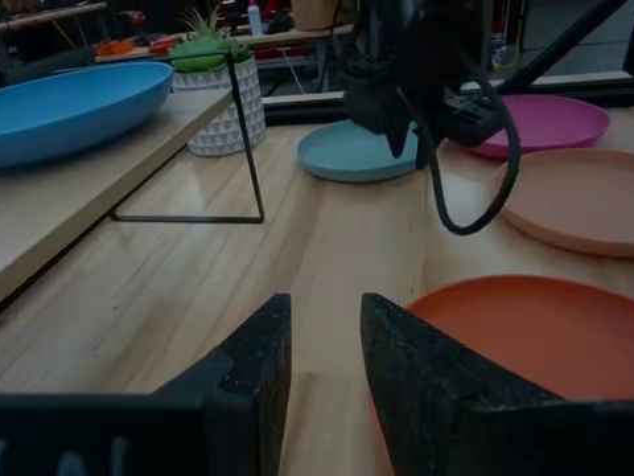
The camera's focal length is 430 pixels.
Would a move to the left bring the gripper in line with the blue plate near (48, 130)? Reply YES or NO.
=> YES
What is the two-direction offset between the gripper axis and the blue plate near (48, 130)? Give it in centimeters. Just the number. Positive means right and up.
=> [-16.0, 3.2]
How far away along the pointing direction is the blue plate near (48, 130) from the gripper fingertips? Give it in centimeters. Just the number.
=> 16.8
